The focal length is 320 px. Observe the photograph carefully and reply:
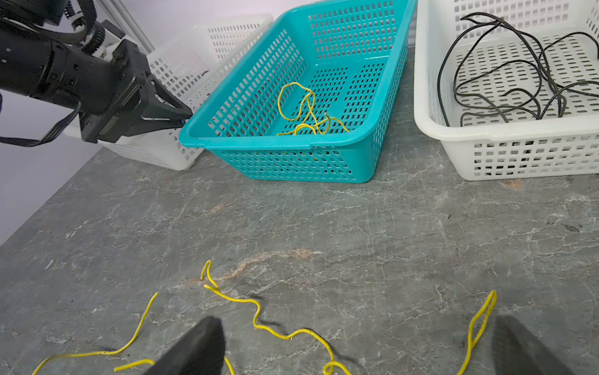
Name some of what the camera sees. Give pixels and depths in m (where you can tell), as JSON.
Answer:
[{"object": "teal basket", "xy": [262, 144], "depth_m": 0.340}, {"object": "black cables", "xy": [506, 107]}]

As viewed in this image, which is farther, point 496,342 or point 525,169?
point 525,169

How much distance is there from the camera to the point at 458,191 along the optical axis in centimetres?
32.6

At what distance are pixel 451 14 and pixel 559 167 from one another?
1.006 ft

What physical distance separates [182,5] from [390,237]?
27.58 inches

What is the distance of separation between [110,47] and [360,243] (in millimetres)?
369

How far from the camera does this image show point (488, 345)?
0.238 metres

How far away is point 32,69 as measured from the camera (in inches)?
12.46

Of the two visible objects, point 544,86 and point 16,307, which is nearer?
point 544,86

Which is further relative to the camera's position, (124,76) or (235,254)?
(235,254)

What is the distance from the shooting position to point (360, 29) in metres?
0.537

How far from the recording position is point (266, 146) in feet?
1.101

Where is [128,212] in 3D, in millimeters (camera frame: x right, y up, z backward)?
(-259, -32, -561)

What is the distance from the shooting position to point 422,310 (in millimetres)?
275

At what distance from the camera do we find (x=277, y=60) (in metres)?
0.554

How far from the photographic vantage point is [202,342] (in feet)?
0.328

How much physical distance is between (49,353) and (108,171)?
0.324m

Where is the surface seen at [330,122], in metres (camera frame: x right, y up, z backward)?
(0.052, 0.097, -0.489)
